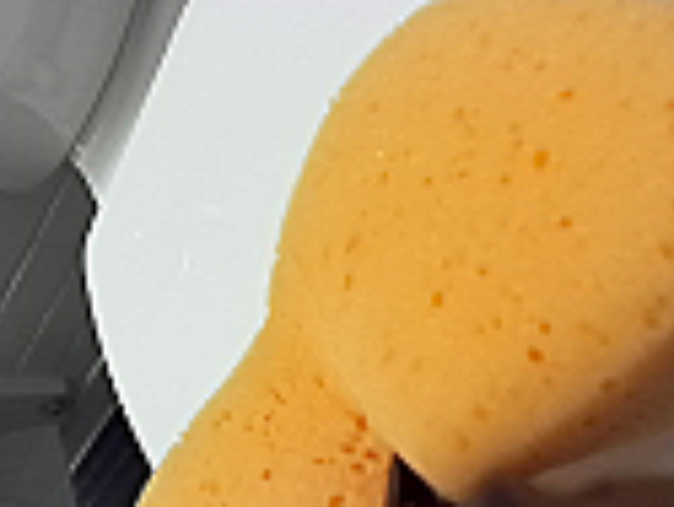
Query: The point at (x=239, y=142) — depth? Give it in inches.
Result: around 12.0 inches
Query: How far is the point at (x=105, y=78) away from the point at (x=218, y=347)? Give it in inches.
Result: around 11.9 inches
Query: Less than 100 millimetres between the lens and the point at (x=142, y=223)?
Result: no
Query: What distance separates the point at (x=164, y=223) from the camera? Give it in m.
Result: around 0.339 metres
